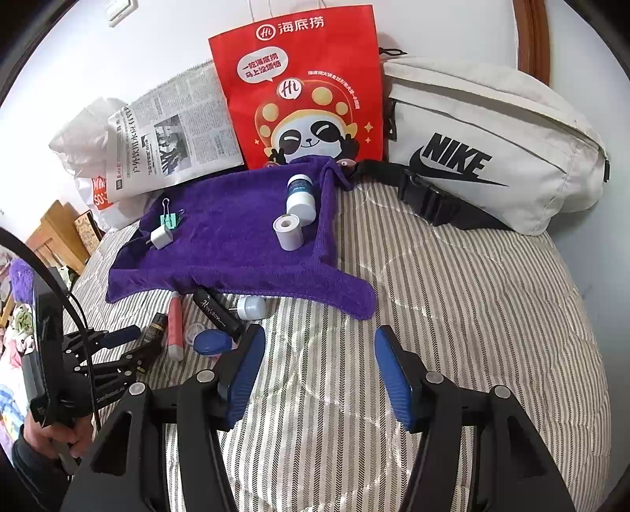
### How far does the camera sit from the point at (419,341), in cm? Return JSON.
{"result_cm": 18.9}

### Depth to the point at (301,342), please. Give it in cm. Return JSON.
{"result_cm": 20.7}

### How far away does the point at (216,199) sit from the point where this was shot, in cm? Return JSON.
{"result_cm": 37.7}

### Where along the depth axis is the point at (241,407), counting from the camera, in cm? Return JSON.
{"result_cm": 7.3}

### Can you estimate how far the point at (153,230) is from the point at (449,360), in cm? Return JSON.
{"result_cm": 45.7}

